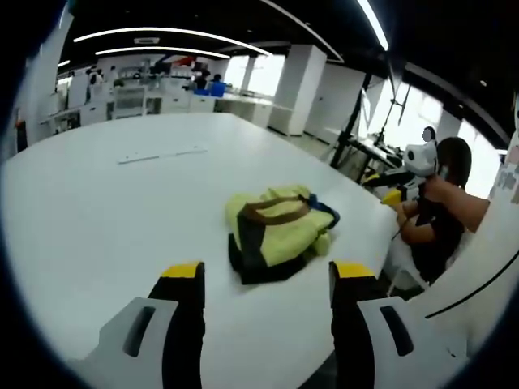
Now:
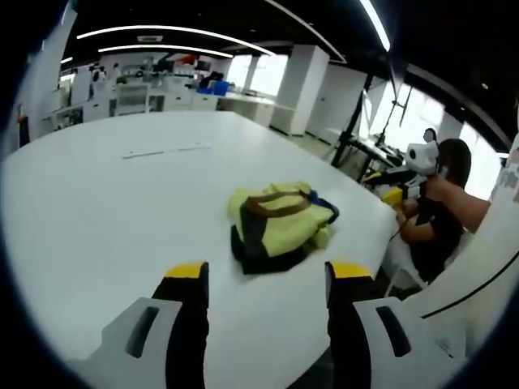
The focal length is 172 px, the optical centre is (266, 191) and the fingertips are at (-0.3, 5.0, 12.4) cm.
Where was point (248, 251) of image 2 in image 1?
[246, 262]
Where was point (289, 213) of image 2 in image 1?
[288, 220]
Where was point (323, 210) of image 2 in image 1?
[323, 215]
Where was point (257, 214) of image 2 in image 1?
[255, 221]
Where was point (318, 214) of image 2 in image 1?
[318, 219]
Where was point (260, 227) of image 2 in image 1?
[258, 235]
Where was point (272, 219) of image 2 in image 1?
[270, 226]
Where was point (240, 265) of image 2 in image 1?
[238, 276]
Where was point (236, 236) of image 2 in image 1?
[233, 245]
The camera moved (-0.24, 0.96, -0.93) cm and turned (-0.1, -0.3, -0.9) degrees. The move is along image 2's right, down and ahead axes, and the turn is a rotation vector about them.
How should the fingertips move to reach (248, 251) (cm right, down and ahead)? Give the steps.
Same point in image 1: (246, 262)
Lens distortion: small
Corrected for the turn = (246, 262) rotated by (0.1, 0.3, 0.9) degrees = (246, 261)
Shift in y = 261 − 251 = 10 px
Pixels from centre = 261 − 191 = 70 px
Depth = (focal length × move down − pixels from centre × move ahead) / shift = (172 × 0.96 − 70 × (-0.93)) / 10 = (165.12 − (-65.1)) / 10 = 230.22 / 10 = 23.0 cm
Right of the camera ≈ -2.5 cm
Down from the camera ≈ 8.4 cm
Offset = (right, down, depth) − fingertips = (-2.5, 8.4, 23.0) − (-0.3, 5.0, 12.4) = (-2.2, 3.4, 10.6) cm
Would closing now pinch that exact spot? no
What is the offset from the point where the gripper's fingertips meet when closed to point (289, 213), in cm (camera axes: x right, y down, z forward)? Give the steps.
Same point in image 1: (288, 220)
Lens distortion: small
Corrected for the turn = (288, 220) rotated by (0.1, 0.3, 0.9) degrees = (288, 220)
Shift in y = 220 − 213 = 7 px, too small to triangulate
Estimated depth ≈ 28.4 cm
Right of the camera = (x − centre x) × depth / focal length = (289 − 266) × 28.4 / 172 = 3.8 cm
Down from the camera = (y − centre y) × depth / focal length = (213 − 191) × 28.4 / 172 = 3.6 cm
Offset = (right, down, depth) − fingertips = (3.8, 3.6, 28.4) − (-0.3, 5.0, 12.4) = (4.1, -1.4, 16.0) cm
Would closing now pinch that exact spot? no
